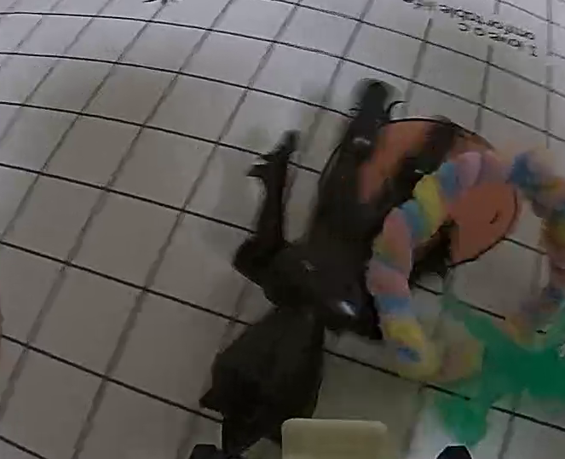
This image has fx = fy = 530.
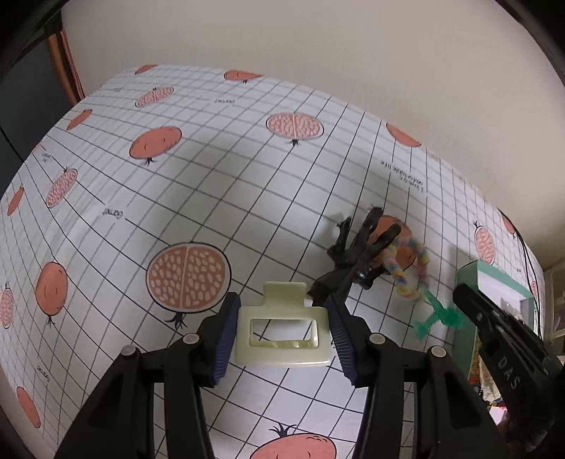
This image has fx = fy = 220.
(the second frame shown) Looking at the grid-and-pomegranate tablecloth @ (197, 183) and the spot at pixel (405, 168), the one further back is the spot at pixel (405, 168).
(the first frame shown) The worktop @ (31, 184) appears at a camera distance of 17.5 cm.
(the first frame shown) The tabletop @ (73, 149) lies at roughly 18.2 cm from the camera.
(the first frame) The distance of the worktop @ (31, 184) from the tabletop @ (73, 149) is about 2.0 cm.
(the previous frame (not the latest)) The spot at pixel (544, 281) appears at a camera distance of 16.0 cm.
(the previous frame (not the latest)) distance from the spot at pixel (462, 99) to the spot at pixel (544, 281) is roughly 8.1 cm
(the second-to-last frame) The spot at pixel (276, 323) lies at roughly 12.8 cm from the camera.
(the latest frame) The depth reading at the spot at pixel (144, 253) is 16.2 cm.
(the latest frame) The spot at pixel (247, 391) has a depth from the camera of 13.1 cm.
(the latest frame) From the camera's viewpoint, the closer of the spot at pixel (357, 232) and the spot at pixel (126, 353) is the spot at pixel (126, 353).
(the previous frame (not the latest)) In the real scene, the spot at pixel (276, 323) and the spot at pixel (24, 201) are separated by 10.7 cm, point to point.
